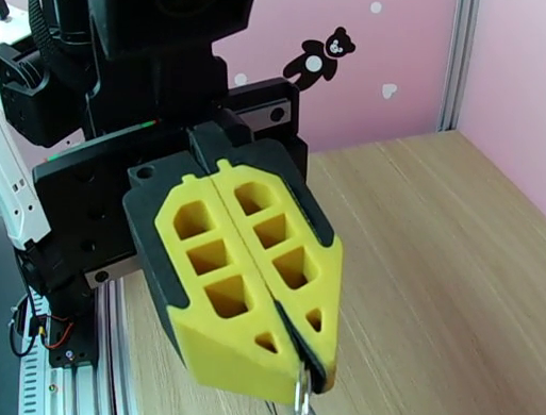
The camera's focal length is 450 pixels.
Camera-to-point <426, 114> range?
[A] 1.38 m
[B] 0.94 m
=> B
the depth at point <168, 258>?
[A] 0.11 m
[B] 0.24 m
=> A
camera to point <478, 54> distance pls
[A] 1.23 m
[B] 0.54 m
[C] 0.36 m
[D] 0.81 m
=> D
